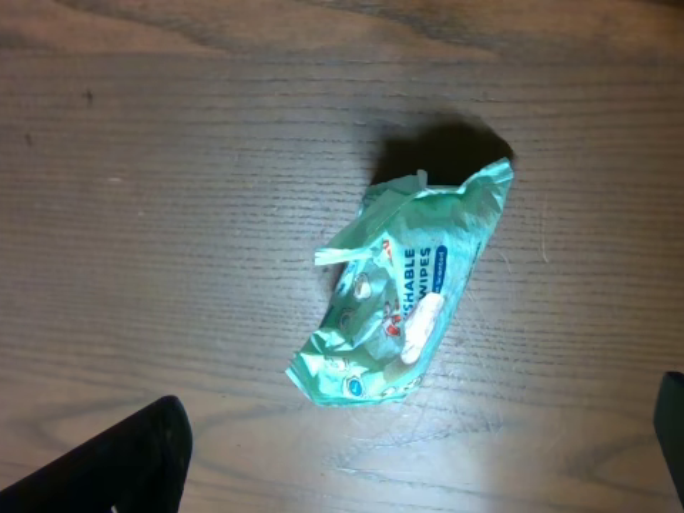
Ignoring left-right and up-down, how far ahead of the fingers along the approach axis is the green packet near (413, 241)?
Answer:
Roughly 2.8 in ahead of the tips.
